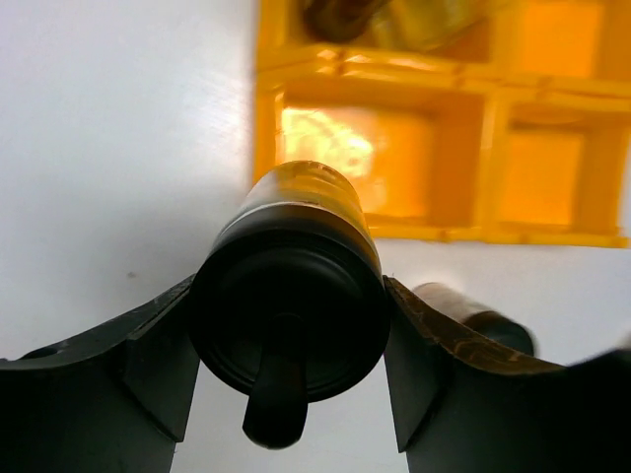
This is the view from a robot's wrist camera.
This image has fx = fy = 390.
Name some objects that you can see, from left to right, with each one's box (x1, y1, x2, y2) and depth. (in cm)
1. small bottle with black cap: [189, 162, 389, 448]; 11.3 cm
2. orange plastic organizer tray: [253, 0, 631, 247]; 37.5 cm

